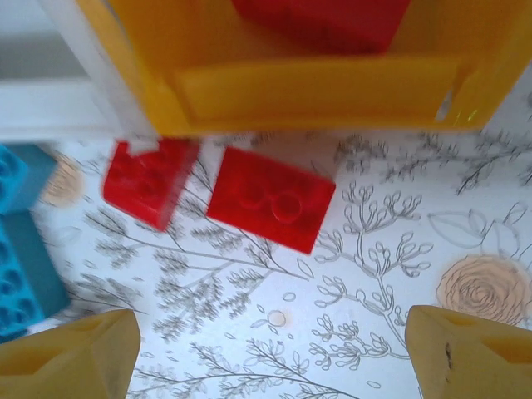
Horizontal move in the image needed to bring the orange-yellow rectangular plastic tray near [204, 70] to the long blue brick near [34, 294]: left.
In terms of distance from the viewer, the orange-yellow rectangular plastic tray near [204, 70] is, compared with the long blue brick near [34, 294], closer.
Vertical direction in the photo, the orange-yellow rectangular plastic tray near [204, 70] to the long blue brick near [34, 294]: down.
